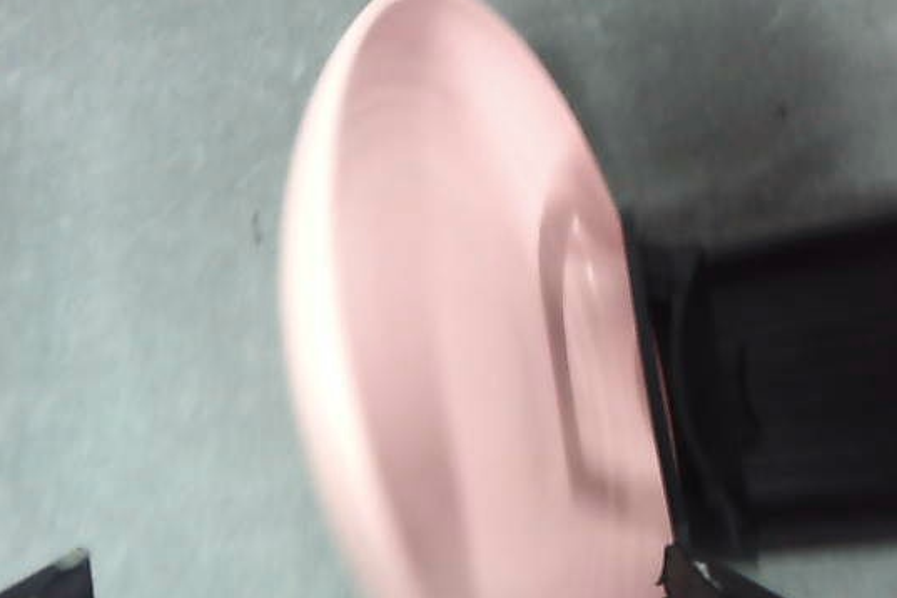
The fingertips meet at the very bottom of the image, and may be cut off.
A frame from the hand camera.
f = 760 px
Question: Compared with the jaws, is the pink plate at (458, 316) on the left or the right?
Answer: Right.

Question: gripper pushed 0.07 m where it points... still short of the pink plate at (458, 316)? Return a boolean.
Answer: True

